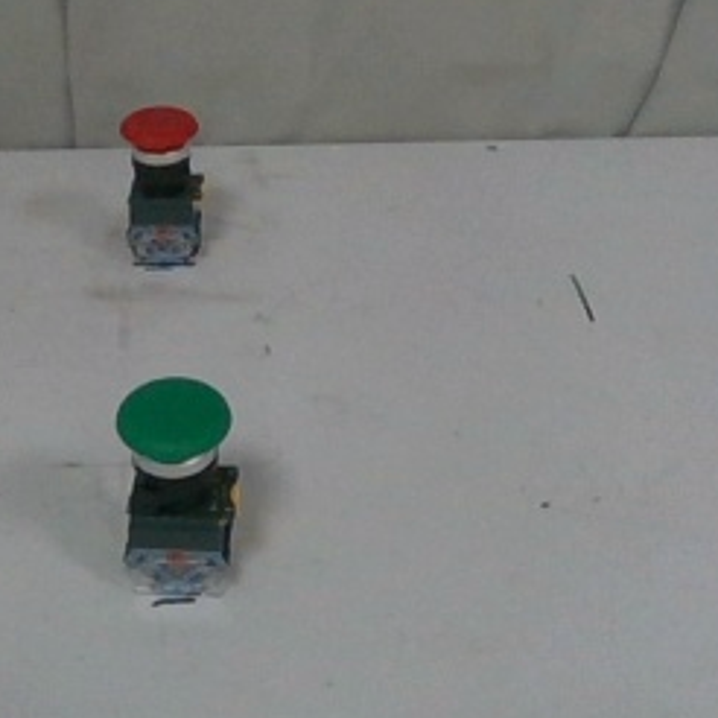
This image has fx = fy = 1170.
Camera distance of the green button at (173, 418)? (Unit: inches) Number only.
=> 15.1
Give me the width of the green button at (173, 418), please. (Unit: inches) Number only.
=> 1.4
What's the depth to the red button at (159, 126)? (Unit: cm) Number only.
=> 57.3
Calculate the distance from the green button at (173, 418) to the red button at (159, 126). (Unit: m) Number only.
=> 0.218
